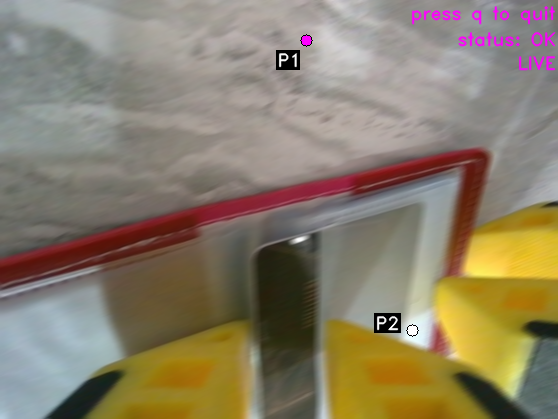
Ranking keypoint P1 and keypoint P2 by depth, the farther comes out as keypoint P2.
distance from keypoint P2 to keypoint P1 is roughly 100 mm
